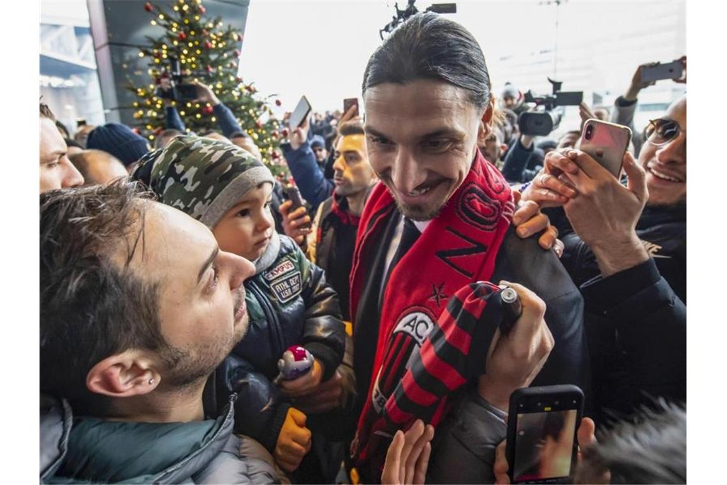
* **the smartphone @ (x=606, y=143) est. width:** 7.1 centimeters.
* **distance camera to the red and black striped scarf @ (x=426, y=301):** 88.9 centimeters.
